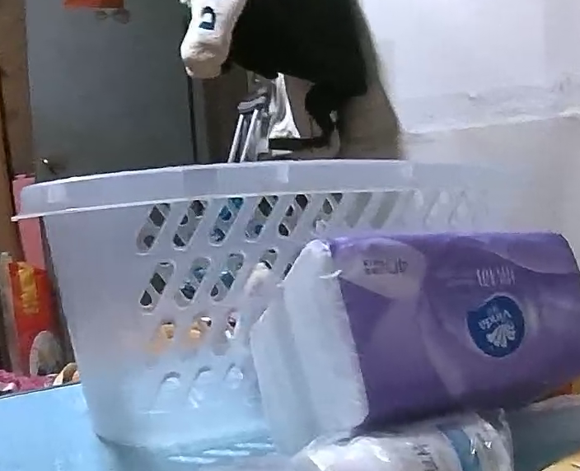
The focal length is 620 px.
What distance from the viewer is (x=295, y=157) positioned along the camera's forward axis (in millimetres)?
1716

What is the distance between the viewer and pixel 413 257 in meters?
0.219

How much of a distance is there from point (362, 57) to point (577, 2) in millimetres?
667

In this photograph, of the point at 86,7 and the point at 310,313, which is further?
the point at 86,7

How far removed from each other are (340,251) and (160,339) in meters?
0.107

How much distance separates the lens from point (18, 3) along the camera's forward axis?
255.2 centimetres

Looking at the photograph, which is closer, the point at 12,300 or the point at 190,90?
the point at 12,300

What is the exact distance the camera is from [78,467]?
263 mm

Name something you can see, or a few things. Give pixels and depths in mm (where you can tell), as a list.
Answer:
- clear plastic bottle [411,462]
- large purple tissue pack [444,330]: 208 mm
- white slotted basket [213,215]: 270 mm

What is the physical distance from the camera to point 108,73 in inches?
105.65

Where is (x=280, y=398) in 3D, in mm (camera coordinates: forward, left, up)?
(241, 4, -65)

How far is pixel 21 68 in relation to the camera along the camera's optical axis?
254.0cm

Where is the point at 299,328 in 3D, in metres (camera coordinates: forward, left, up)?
(0.223, -0.003, -0.034)

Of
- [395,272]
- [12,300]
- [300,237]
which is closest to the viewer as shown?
[395,272]

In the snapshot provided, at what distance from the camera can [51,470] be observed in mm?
259

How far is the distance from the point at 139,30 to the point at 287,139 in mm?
1475

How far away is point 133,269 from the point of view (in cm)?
26.3

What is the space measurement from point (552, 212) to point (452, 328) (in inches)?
37.53
